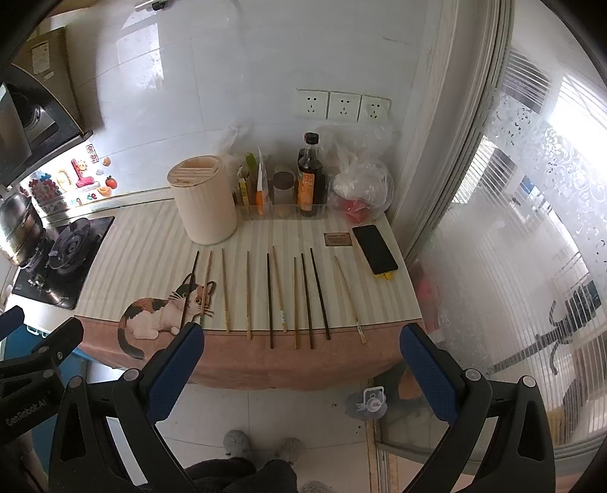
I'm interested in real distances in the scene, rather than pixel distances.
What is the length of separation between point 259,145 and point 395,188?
450 mm

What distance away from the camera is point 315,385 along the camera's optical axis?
572 millimetres

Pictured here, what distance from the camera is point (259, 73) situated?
1.521 feet

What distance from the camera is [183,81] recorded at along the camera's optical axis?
0.436m

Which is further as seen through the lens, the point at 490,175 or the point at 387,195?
the point at 387,195

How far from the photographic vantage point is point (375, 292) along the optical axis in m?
0.558

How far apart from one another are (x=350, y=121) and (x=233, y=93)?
339 millimetres

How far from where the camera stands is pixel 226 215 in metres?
0.579

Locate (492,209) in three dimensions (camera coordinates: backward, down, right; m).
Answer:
(-0.423, -0.108, 0.440)

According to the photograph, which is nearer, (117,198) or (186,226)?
(186,226)

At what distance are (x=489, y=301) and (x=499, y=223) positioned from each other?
18.9 cm

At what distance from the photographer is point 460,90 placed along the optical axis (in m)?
0.377

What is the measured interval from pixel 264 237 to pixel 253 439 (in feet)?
3.318

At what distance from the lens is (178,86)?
0.444 meters

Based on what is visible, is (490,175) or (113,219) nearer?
(490,175)

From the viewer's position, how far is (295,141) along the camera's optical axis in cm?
64.3

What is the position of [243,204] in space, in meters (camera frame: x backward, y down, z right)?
(-0.646, -0.147, -0.178)

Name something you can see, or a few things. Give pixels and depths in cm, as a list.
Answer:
- small brown card (338, 239): 64.9 cm
- yellow case (375, 248): 61.4 cm
